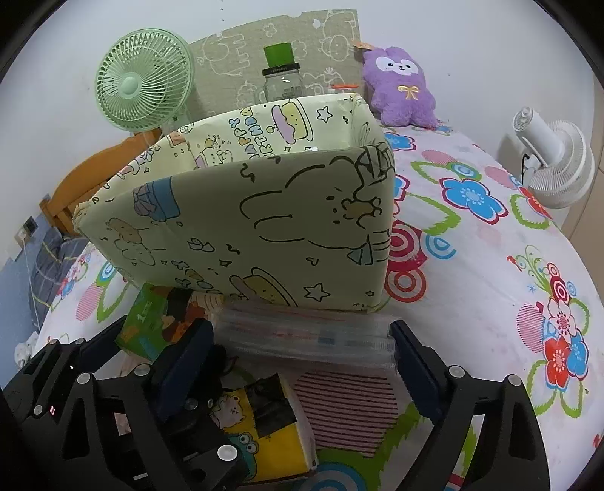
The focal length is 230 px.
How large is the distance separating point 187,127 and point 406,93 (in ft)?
1.256

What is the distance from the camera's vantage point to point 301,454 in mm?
70

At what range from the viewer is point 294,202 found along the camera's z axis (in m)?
0.078

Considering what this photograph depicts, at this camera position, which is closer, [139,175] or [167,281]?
[167,281]

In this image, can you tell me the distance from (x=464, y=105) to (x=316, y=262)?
675 mm

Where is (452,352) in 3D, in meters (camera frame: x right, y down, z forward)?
(0.087, 0.053, 0.105)

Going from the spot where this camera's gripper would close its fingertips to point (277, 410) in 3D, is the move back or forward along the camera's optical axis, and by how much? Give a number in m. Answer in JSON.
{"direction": "back", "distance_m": 0.042}

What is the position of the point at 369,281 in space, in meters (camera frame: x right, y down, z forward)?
(0.033, 0.011, 0.108)

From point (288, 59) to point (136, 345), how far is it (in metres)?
0.462

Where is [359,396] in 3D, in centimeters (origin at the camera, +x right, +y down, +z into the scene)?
(3.1, 7.0, 10.2)

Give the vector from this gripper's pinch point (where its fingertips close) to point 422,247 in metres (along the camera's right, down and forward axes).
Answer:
(0.092, -0.045, 0.031)

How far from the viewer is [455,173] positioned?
0.743ft

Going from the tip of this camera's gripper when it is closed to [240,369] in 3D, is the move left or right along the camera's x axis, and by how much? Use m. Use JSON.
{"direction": "left", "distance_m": 0.036}

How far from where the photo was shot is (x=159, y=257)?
116mm

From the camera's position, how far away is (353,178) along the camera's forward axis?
68 millimetres

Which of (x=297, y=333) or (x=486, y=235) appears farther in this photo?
(x=486, y=235)

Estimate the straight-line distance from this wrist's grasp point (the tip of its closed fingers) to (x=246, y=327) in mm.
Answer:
33

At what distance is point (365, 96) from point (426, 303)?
0.525m

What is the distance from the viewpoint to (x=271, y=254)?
0.336 feet

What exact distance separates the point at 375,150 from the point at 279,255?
6.0 cm

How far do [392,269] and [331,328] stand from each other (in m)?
0.062

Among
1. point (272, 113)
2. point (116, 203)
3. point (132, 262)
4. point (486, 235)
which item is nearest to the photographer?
point (116, 203)

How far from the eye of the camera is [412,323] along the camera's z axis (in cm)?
12.3

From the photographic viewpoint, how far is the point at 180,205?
0.085 meters

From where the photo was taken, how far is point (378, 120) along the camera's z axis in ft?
1.320

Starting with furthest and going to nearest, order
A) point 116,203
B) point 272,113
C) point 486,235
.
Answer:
1. point 272,113
2. point 486,235
3. point 116,203

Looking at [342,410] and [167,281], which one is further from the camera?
[167,281]
